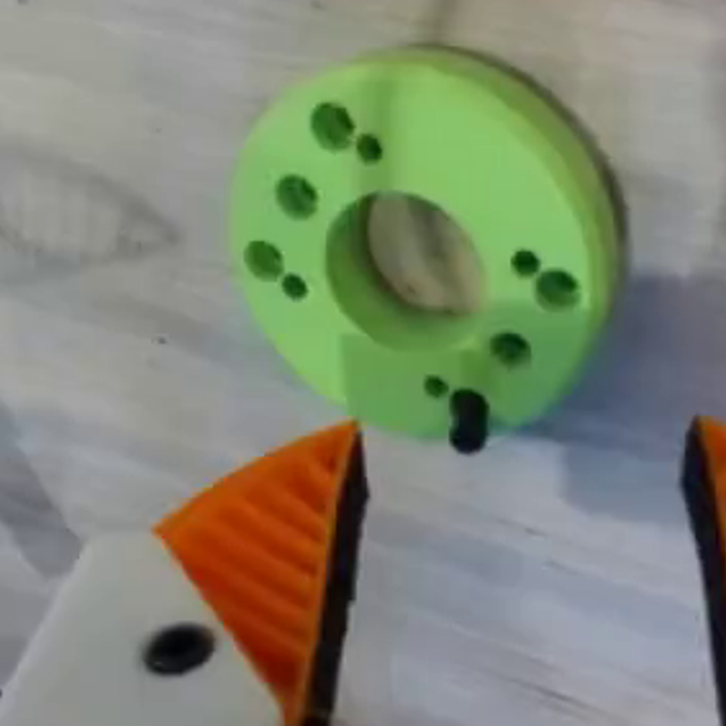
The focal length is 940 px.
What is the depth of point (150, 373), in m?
0.272
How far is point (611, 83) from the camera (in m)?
0.195
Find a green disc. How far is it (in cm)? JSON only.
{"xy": [419, 121], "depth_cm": 18.9}
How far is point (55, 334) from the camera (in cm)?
27.5
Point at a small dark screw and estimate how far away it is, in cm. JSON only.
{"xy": [178, 647], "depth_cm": 14.8}
